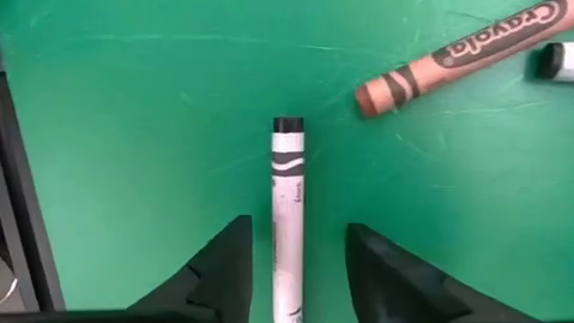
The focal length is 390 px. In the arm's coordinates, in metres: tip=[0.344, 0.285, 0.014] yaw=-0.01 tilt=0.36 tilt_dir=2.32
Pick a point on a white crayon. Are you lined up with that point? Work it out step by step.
White crayon: at (287, 243)
Spot straight below the gripper: (309, 238)
Offset right in the picture ≈ -0.002 m
Offset up in the picture ≈ 0.004 m
Picture right, in the arm's axes = (cos(yaw), sin(yaw)) = (cos(-0.01), sin(-0.01)) = (1.000, -0.010)
Picture up, in the arm's axes = (-sin(yaw), cos(yaw)) = (0.010, 1.000)
Move = offset right · picture right + offset up · picture up = -0.002 · (1.000, -0.010) + 0.004 · (0.010, 1.000) = (-0.002, 0.004) m
Goal = tip + move = (0.344, 0.285) + (-0.002, 0.004) = (0.342, 0.289) m
Distance to move = √((-0.002)² + 0.004²) = 0.004 m
Lined up (within 0.02 m)? 0.004 < 0.02, so yes
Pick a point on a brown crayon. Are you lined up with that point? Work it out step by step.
Brown crayon: at (473, 43)
Spot straight below the gripper: (309, 238)
Offset right in the picture ≈ 0.038 m
Offset up in the picture ≈ 0.048 m
Picture right, in the arm's axes = (cos(yaw), sin(yaw)) = (cos(-0.01), sin(-0.01)) = (1.000, -0.010)
Picture up, in the arm's axes = (-sin(yaw), cos(yaw)) = (0.010, 1.000)
Move = offset right · picture right + offset up · picture up = 0.038 · (1.000, -0.010) + 0.048 · (0.010, 1.000) = (0.038, 0.048) m
Goal = tip + move = (0.344, 0.285) + (0.038, 0.048) = (0.382, 0.333) m
Distance to move = √(0.038² + 0.048²) = 0.061 m
Lined up (within 0.02 m)? 0.061 ≥ 0.02, so no
